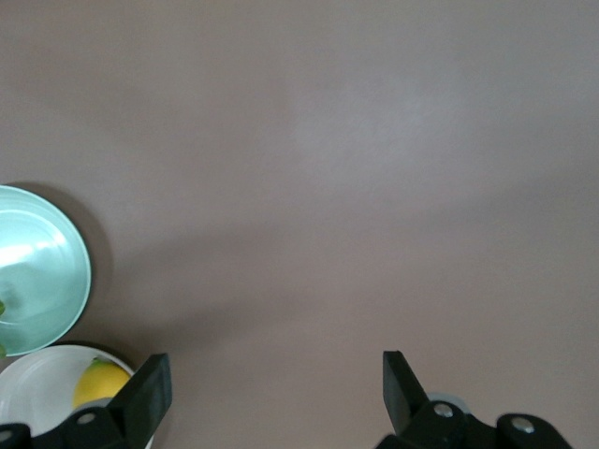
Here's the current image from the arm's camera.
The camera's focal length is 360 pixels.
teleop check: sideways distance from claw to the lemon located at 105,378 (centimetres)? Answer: Left by 20.7 centimetres.
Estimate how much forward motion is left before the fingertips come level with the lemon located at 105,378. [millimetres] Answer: Approximately 225 millimetres.
